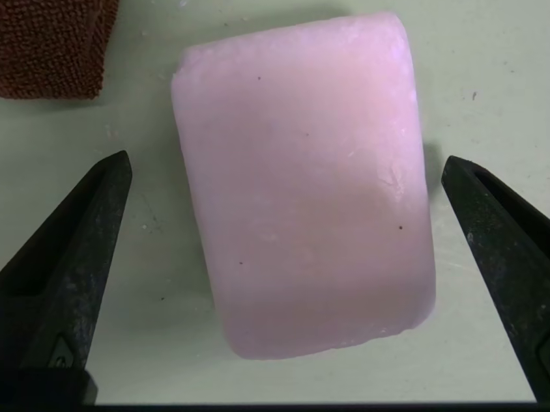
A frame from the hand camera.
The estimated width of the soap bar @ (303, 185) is 5.9 cm.
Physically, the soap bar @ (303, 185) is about 8.4 cm in length.
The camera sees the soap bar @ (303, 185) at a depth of 10.3 cm.
